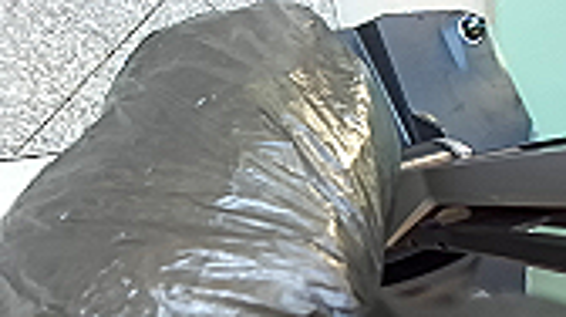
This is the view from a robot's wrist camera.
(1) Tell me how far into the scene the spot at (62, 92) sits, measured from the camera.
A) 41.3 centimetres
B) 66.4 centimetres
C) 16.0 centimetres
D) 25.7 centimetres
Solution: B
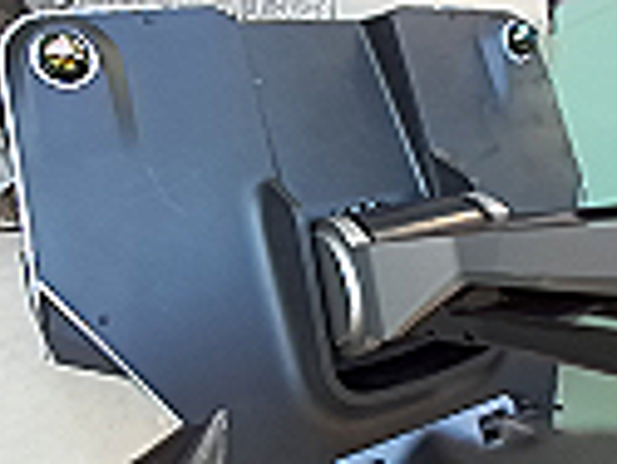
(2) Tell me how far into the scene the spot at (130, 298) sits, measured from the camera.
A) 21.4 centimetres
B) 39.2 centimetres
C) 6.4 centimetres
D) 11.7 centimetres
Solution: B
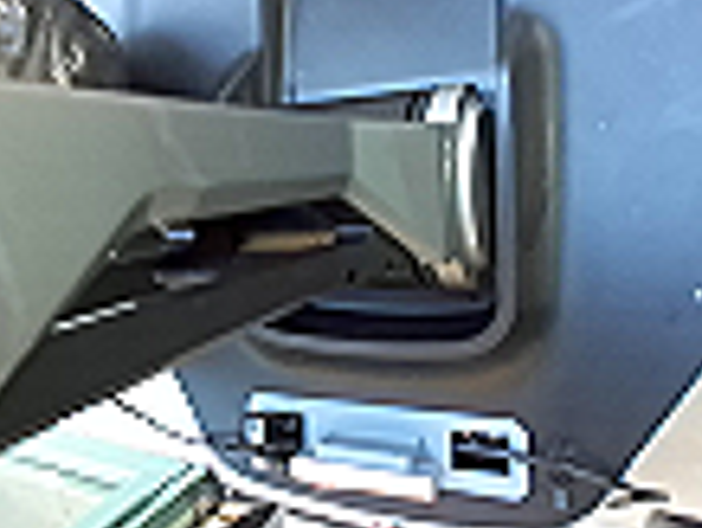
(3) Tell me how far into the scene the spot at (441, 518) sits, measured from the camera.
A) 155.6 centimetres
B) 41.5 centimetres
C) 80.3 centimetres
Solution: B
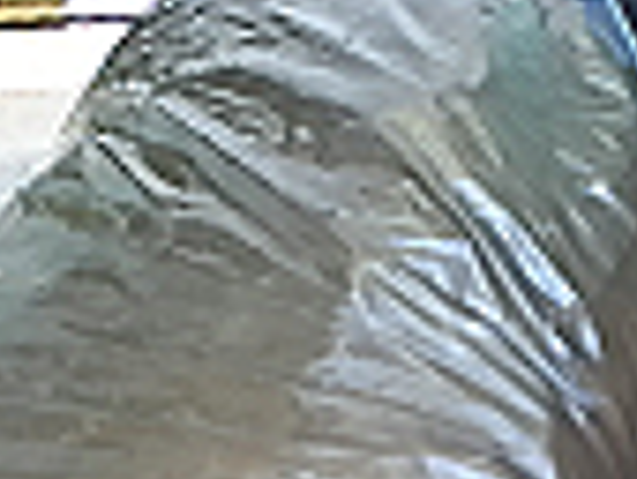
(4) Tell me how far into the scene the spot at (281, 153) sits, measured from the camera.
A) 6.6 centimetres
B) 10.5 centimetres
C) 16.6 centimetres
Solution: C
